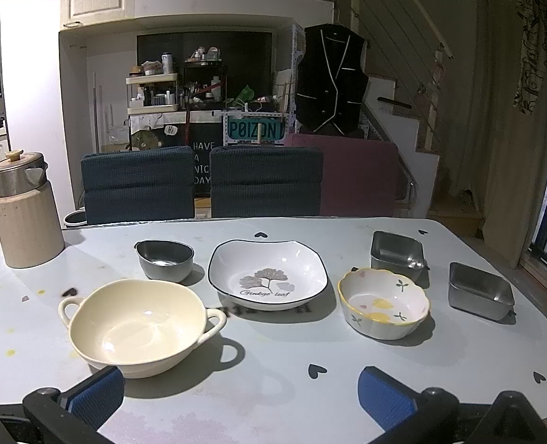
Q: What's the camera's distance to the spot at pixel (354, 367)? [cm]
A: 42.0cm
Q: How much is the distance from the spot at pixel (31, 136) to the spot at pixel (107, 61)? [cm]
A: 78.8cm
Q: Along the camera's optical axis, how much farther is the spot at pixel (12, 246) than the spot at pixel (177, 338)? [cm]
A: 12.4cm
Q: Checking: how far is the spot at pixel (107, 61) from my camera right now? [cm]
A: 220.1cm
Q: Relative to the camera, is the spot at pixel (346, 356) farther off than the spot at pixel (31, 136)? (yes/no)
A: no
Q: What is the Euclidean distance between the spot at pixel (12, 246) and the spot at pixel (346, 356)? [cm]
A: 63.2cm
